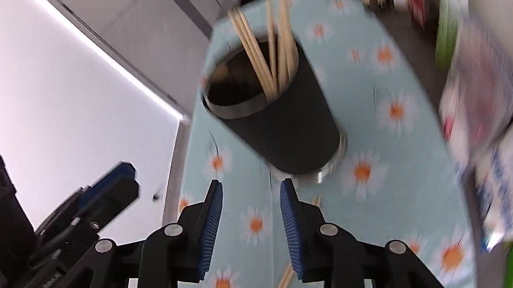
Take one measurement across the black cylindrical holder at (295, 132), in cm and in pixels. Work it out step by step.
Real span ≈ 10.1 cm
Edges: (247, 143), (311, 67)
Apparent span = √((311 − 247)² + (143 − 67)²) = 99 px
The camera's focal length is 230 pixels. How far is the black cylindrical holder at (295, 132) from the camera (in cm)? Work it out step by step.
Depth = focal length × real span / apparent span = 230 × 10.1 / 99 = 23.5 cm
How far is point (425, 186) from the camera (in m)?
0.217
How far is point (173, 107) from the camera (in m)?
1.904
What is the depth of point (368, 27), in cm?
38.1
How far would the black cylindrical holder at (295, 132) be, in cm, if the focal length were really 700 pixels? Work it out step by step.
Depth = focal length × real span / apparent span = 700 × 10.1 / 99 = 71.4 cm
